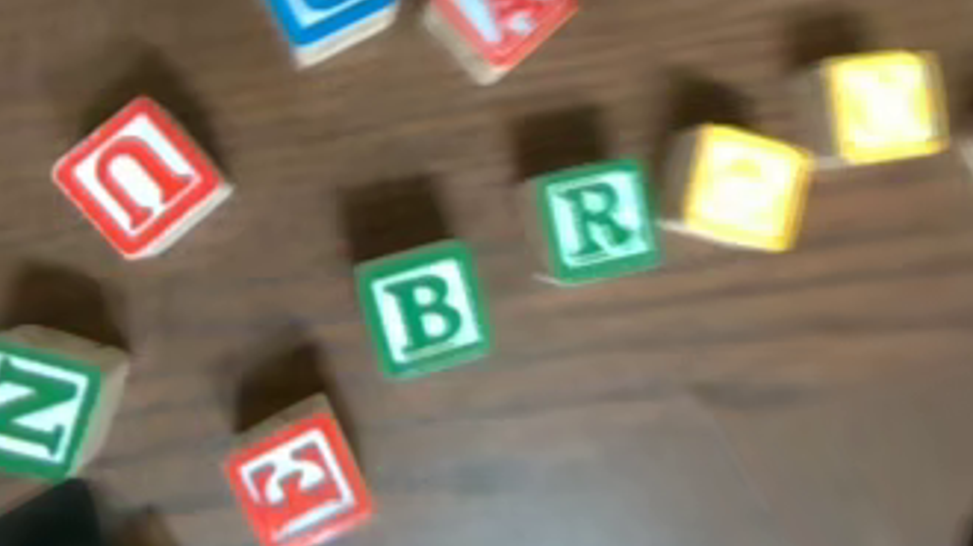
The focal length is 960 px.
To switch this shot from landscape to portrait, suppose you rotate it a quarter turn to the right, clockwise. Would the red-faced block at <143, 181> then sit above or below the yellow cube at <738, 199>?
above
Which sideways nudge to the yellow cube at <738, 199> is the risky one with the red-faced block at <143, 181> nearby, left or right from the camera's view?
left
